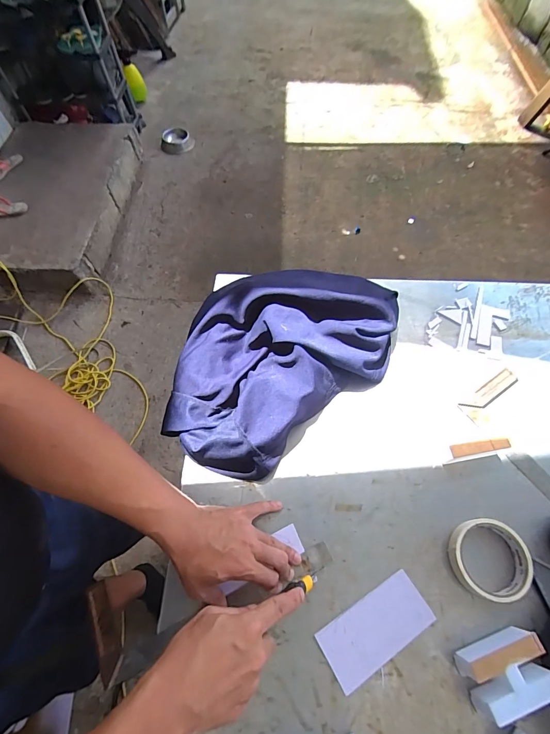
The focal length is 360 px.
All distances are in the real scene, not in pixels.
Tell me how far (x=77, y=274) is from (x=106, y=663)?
5.102 ft

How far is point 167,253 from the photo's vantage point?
1.84 metres

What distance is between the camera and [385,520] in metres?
0.48

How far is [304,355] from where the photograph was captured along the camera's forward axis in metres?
0.53

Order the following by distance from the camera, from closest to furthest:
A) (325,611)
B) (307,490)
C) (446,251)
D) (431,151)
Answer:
(325,611) < (307,490) < (446,251) < (431,151)

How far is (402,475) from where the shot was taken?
512 mm

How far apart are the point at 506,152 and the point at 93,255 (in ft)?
7.62

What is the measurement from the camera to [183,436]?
0.52 m

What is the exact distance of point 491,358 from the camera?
0.59 m

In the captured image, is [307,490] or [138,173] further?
[138,173]

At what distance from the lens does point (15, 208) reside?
182.8 cm

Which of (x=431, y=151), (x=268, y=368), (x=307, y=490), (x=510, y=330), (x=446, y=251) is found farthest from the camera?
(x=431, y=151)

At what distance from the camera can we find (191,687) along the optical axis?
0.950 ft

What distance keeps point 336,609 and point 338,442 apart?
212mm

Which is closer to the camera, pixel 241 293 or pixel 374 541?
pixel 374 541

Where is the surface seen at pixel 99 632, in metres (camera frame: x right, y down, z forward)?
(-0.216, 0.326, 0.438)

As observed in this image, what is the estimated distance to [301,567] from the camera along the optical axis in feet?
1.49

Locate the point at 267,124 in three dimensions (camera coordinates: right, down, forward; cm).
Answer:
(-5.4, -162.5, 238.6)

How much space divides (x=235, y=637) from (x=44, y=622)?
36.4cm

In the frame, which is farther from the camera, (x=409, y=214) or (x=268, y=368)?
(x=409, y=214)

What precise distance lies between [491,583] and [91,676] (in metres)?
0.60

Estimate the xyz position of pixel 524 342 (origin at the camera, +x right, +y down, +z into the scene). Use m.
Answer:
(0.421, -0.040, 0.599)

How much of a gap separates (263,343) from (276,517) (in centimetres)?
25.9
